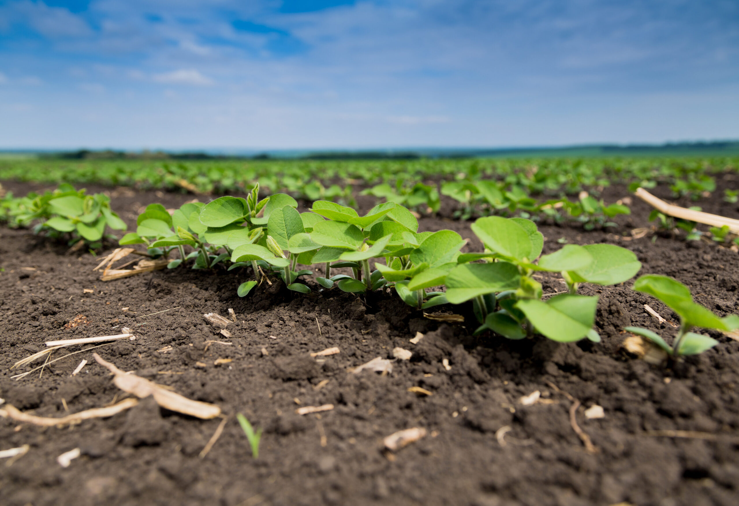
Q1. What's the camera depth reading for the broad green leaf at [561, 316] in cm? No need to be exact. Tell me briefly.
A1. Around 23 cm.

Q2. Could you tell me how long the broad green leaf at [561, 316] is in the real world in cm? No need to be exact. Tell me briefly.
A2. It's about 4 cm long.

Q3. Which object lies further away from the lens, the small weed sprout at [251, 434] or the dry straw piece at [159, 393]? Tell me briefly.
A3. The dry straw piece.

